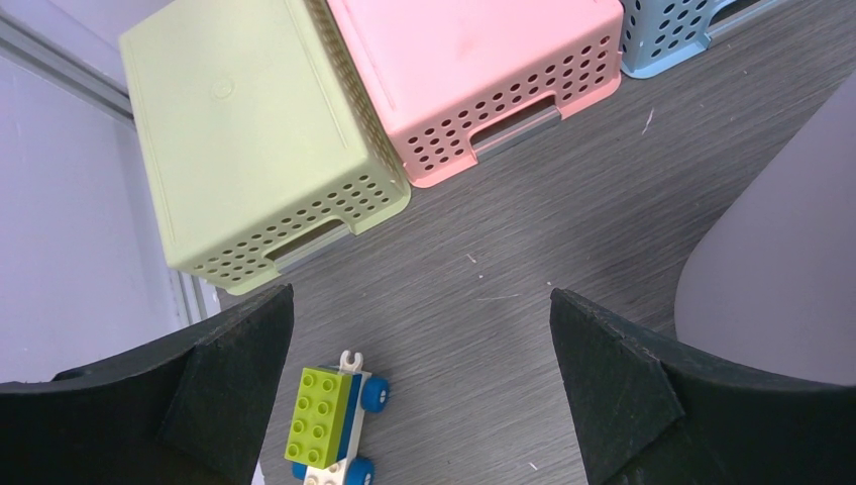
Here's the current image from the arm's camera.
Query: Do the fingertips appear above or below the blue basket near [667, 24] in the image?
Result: below
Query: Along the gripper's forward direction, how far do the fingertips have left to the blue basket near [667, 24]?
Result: 10.2 inches
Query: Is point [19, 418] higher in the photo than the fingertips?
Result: no
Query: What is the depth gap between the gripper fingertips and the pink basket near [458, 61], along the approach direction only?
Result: 9.2 inches
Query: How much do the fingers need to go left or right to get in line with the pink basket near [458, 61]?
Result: 1.0 inches to the right
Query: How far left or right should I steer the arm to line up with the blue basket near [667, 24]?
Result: 7.3 inches to the right
